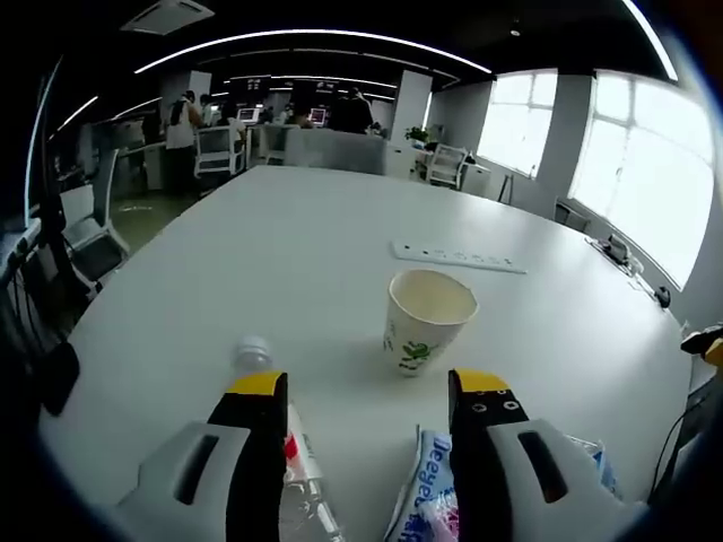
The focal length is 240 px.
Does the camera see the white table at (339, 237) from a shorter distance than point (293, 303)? no
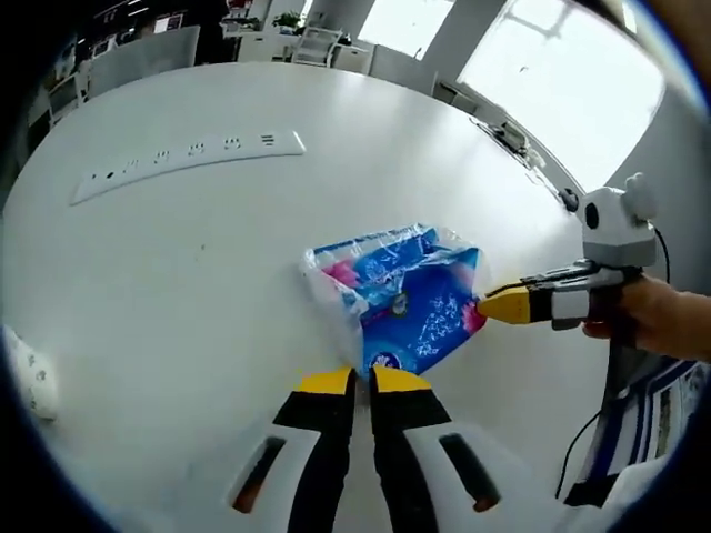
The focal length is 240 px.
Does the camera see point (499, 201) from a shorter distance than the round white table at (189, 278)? no
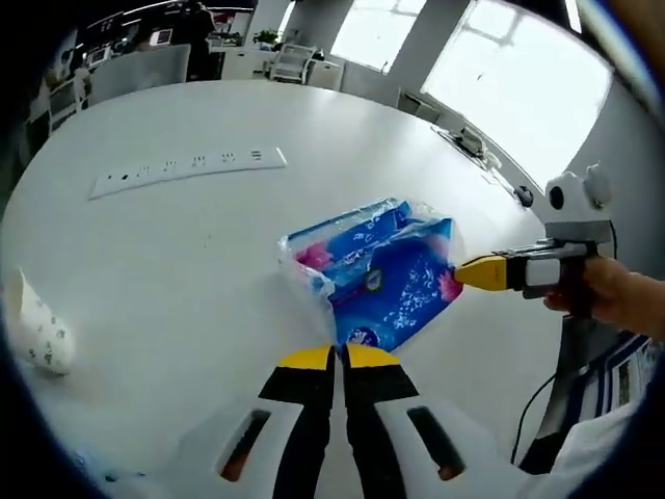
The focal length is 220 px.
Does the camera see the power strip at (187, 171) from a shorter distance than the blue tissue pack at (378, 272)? no
